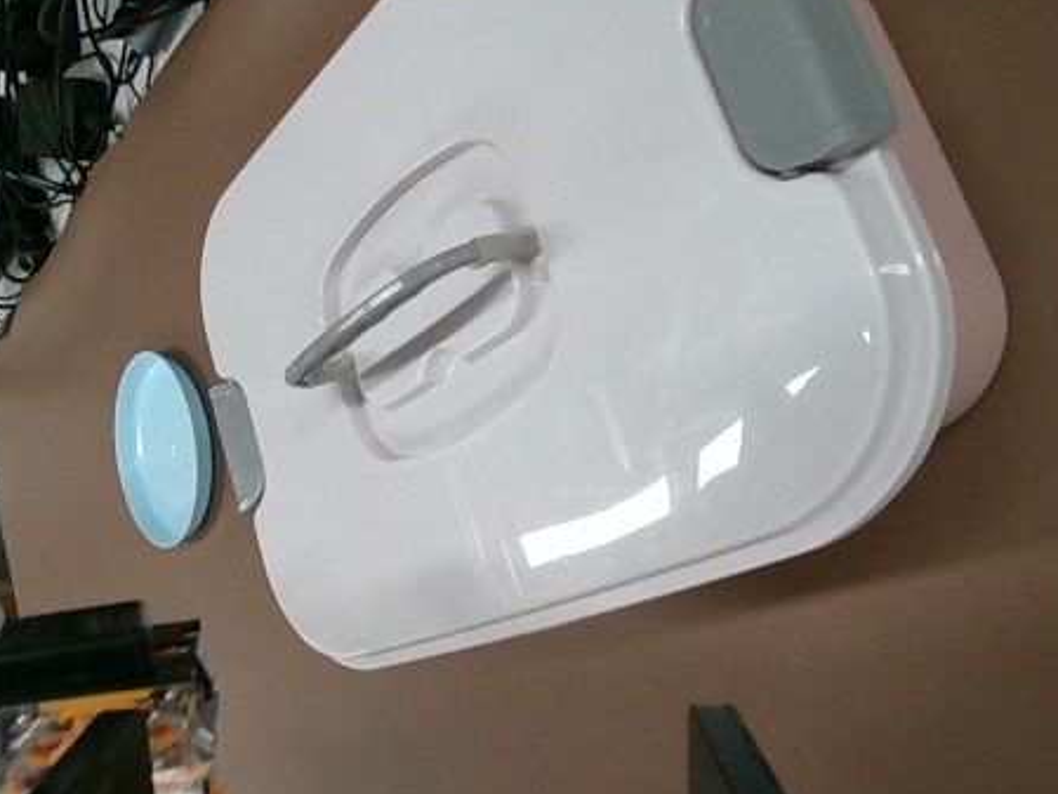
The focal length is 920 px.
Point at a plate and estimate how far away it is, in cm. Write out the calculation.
Pixel: (161, 434)
Edges: (156, 353), (172, 546)
Size in pixels = √((172 - 156)² + (546 - 353)²) = 194 px
Real size ≈ 18.1 cm
Distance = focal length × real size / size in pixels = 920 × 18.1 / 194 = 85.8 cm
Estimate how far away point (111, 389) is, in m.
0.97
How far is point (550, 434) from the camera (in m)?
0.29
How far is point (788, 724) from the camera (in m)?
0.41
